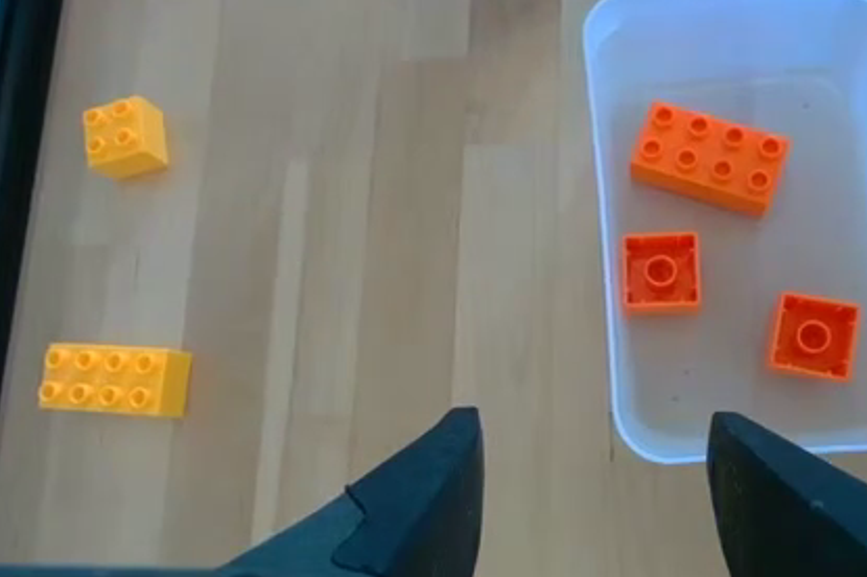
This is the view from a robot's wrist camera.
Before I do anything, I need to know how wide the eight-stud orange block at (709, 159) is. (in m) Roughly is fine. 0.04 meters
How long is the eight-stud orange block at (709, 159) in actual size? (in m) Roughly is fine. 0.06 meters
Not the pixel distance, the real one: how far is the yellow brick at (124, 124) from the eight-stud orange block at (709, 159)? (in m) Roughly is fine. 0.30 meters
